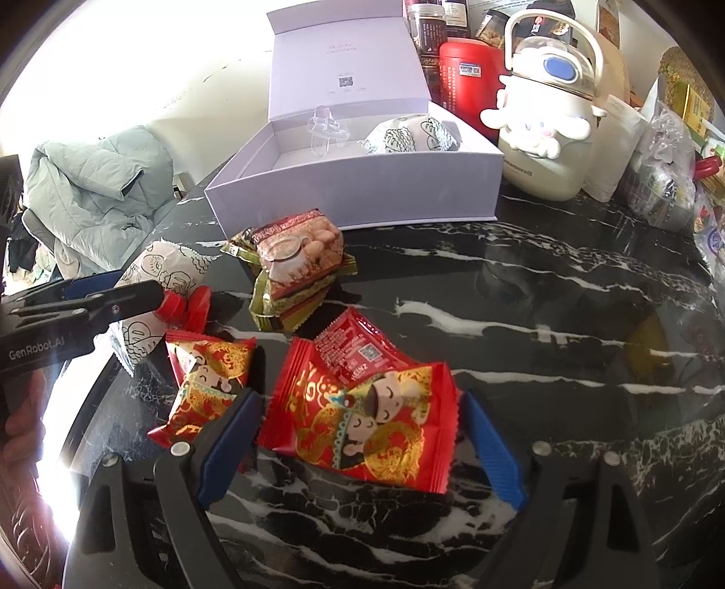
Question: distance from the surface at (488, 229) to the surface at (248, 272) in meters? Digits only.
Answer: 0.186

Question: distance from the surface at (524, 252) to the surface at (328, 184) in meters? Digits only.
Answer: 0.149

Question: distance from the surface at (524, 150) to the surface at (471, 129) in meters? Digits only.
Answer: 0.054

Question: Could you estimate how far the surface at (488, 229) is from the camera in meters? Digits only.
Answer: 0.194

Question: Has the surface at (248, 272) got more than 0.1 metres of space between it and the camera? Answer yes or no.
Answer: yes

Question: What's the camera's distance to the surface at (524, 150) in meters? Digits only.
Answer: 0.173

Question: How far is the surface at (527, 236) from me, looking through this camera in meters? Digits only.
Answer: 0.186

